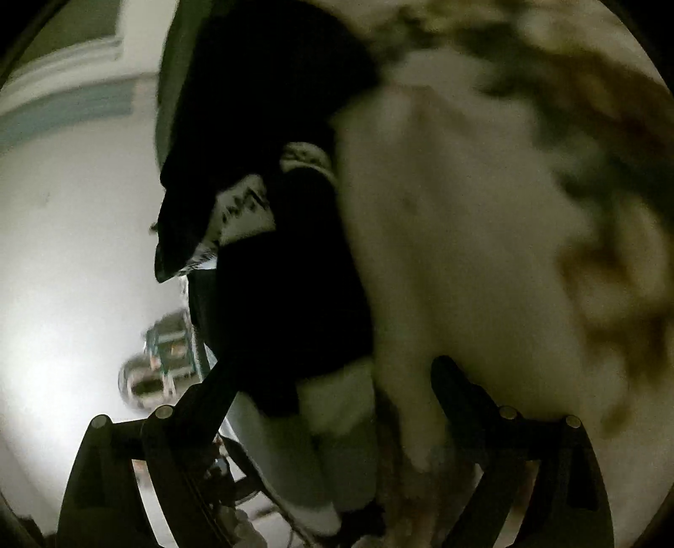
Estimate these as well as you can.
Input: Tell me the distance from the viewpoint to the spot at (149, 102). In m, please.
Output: 1.034m
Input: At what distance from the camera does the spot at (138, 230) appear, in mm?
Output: 1436mm
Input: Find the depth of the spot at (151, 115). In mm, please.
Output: 1156mm
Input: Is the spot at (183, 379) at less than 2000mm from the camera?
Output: yep
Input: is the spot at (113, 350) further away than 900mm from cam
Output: yep
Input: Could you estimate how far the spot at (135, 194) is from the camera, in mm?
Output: 1385mm
